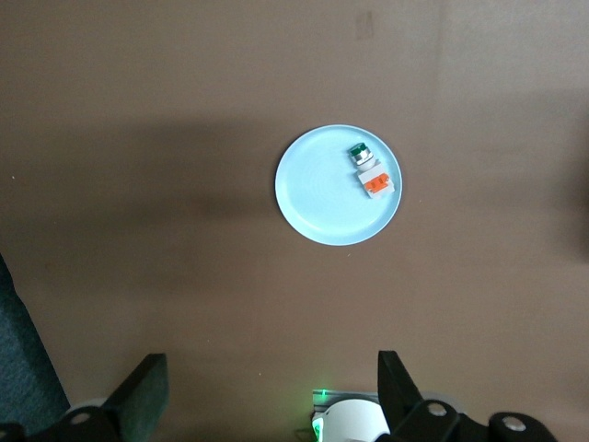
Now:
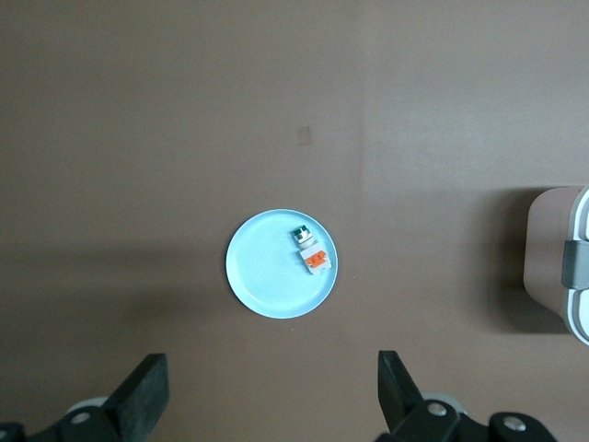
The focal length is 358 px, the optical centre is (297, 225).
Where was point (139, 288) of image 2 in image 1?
[187, 213]
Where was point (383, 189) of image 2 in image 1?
[465, 93]
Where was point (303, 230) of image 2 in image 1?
[362, 150]
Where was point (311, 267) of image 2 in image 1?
[371, 192]
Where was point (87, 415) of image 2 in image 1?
on the gripper
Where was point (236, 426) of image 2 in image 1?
[293, 341]
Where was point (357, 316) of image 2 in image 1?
[421, 242]
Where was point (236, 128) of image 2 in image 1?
[278, 20]
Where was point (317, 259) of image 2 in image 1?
[379, 183]
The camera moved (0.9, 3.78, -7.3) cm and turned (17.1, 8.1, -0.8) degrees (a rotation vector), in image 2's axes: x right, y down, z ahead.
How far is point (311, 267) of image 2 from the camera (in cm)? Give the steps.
In image 1: (371, 192)
Lens distortion: small
Corrected for the turn = (371, 192) rotated by (-17.1, -8.1, 0.8) degrees = (320, 300)
Disparity in y = 300 - 267 = 33 px
Pixels from centre = 300 - 225 = 75 px
Depth = (focal length · move down - pixels from centre · move ahead) / disparity = (358 · 3.78 - 75 · (-7.3)) / 33 = (1353.24 - (-547.5)) / 33 = 1900.74 / 33 = 57.6 cm
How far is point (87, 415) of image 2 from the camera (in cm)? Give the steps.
In image 1: it moves with the camera, so can't triangulate
Estimated depth ≈ 10.4 cm
